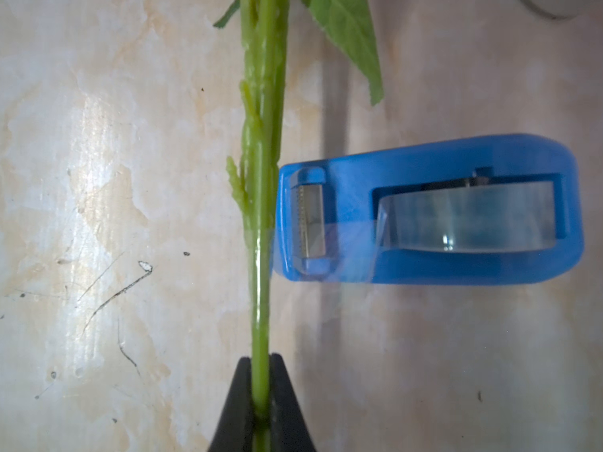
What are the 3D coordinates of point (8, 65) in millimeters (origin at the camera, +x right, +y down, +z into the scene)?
(-146, -75, 111)

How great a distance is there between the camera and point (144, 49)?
0.126 m

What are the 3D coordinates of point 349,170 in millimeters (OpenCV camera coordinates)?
(20, -22, 117)

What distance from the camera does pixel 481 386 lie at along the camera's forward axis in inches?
6.51

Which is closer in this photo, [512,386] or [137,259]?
[137,259]

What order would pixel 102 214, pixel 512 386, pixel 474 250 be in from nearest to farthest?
pixel 474 250, pixel 102 214, pixel 512 386

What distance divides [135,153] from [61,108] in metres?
0.042

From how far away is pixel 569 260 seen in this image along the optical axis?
0.383 ft

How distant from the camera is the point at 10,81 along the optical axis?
0.111 meters

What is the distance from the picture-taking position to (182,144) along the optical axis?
0.427 feet

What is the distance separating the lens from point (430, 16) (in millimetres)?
162

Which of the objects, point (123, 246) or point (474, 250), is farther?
point (123, 246)

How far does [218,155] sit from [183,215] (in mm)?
34

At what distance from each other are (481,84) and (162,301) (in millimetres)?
208

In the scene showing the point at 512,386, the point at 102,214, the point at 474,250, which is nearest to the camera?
the point at 474,250

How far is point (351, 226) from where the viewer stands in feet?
0.379

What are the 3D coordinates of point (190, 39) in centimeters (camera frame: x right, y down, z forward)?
(-5.8, -9.2, 13.2)

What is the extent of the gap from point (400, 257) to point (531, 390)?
5.04 inches

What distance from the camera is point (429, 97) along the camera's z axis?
0.527 feet

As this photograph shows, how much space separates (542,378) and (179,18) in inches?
10.68

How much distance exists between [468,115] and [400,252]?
3.98 inches

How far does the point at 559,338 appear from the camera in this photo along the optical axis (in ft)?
0.578
